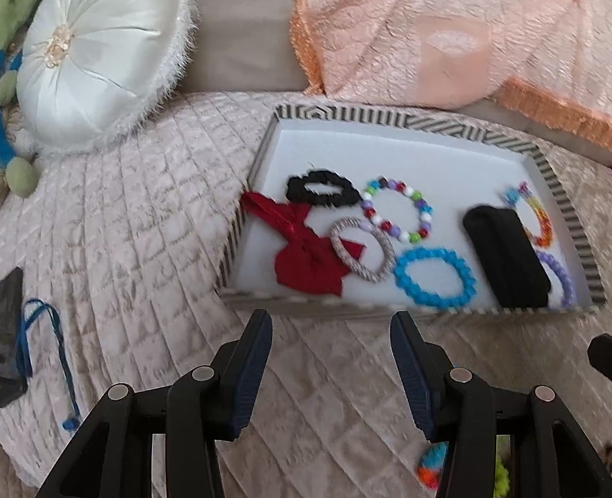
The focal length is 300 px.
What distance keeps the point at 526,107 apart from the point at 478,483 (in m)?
0.479

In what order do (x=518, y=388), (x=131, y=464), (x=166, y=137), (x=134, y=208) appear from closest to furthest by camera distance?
(x=131, y=464) → (x=518, y=388) → (x=134, y=208) → (x=166, y=137)

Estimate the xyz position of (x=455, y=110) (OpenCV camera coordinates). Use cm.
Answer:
(22.3, -21.1, 37.7)

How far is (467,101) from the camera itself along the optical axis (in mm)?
343

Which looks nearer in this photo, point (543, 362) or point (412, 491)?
point (412, 491)

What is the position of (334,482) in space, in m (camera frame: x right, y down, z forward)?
(0.014, 0.146, 0.144)

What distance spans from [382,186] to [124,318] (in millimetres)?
263

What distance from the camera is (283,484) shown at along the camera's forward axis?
0.473 ft

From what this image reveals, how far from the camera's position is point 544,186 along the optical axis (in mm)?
267

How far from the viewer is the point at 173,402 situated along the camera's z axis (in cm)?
6.5

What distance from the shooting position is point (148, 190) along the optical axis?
29.9cm

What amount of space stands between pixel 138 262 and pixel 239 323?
12.1 cm

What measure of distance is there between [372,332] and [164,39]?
0.419 meters

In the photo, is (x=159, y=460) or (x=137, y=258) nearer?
(x=159, y=460)

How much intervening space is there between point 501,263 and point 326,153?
20.6 cm

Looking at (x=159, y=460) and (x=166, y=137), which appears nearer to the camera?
(x=159, y=460)

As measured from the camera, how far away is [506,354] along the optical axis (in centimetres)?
18.5

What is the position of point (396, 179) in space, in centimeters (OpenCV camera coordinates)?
(9.0, -7.0, 28.5)

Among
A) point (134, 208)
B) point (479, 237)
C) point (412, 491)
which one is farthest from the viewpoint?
point (134, 208)

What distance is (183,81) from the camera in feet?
1.485

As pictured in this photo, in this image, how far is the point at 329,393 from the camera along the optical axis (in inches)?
7.10

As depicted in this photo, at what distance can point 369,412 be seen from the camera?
17.1 cm

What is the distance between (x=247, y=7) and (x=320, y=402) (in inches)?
20.09
